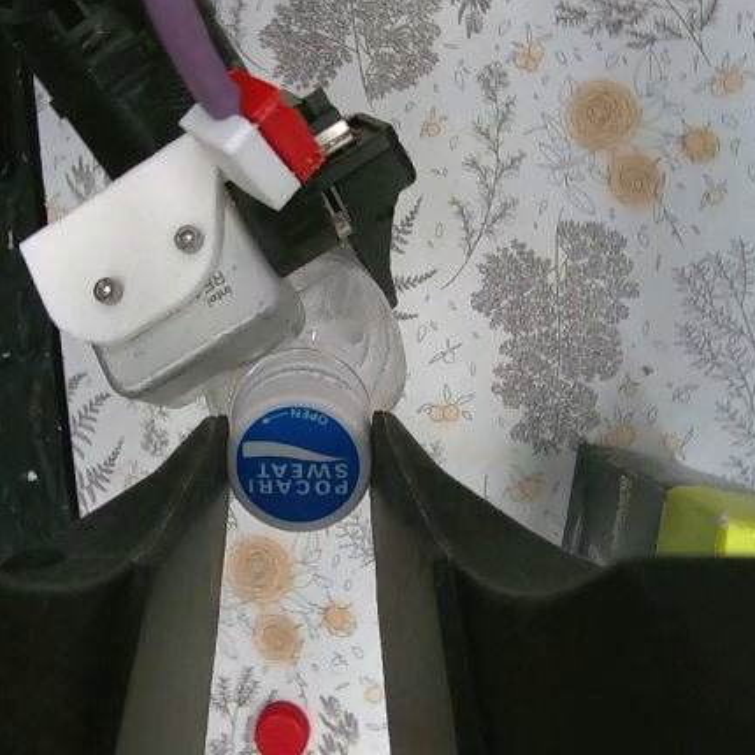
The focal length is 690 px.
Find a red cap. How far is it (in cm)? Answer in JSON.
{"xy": [281, 724], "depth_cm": 39.6}
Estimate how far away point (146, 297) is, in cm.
13.9
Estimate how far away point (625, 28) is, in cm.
38.4
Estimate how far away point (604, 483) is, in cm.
32.8
